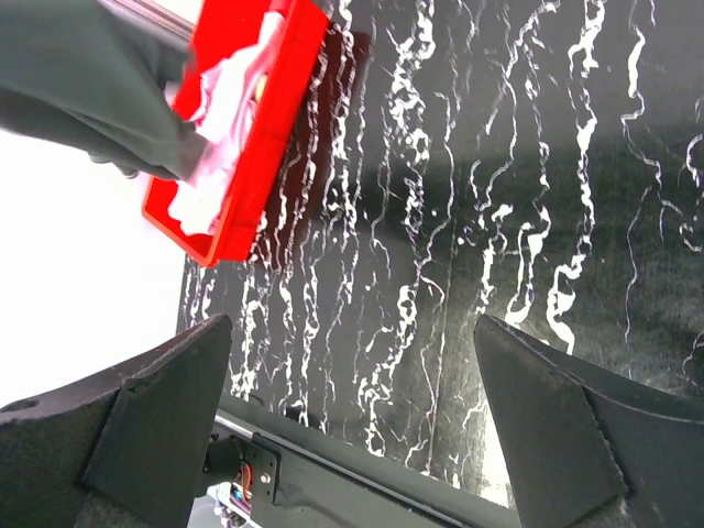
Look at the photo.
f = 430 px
Pick the farther one: point 476,462 or point 663,318.
point 476,462
Can you see whether point 352,153 or point 550,329 is farther from the camera?
point 352,153
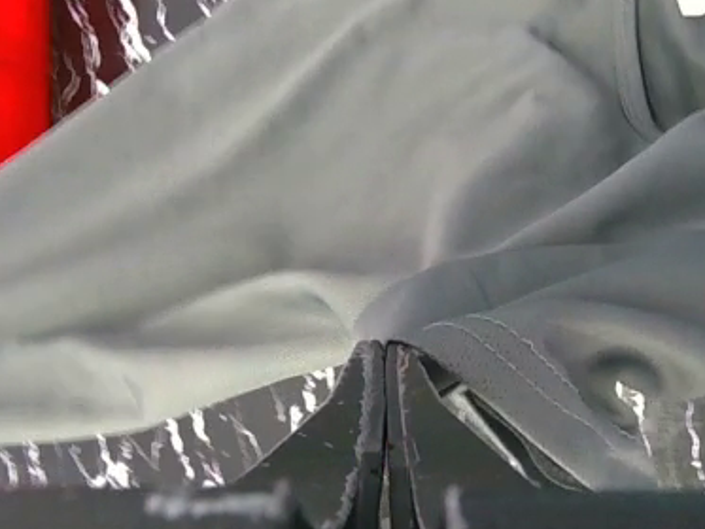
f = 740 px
Pick the farther one: point 579,108 or point 68,6.
point 68,6
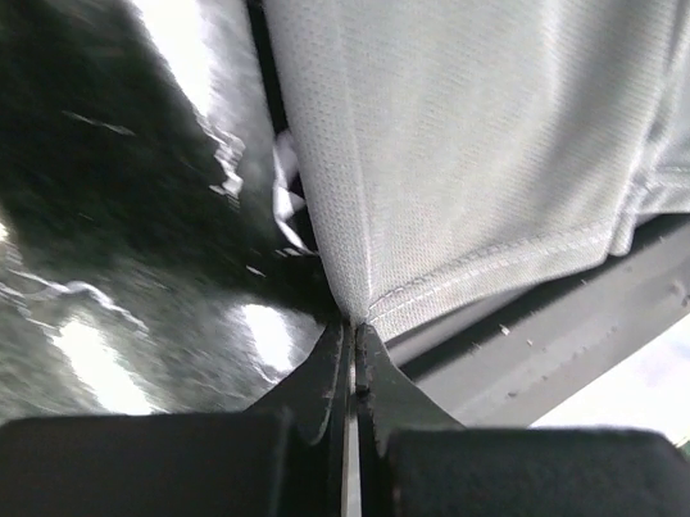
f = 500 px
Pick the farther one: point 386,49 or point 336,311.
point 336,311
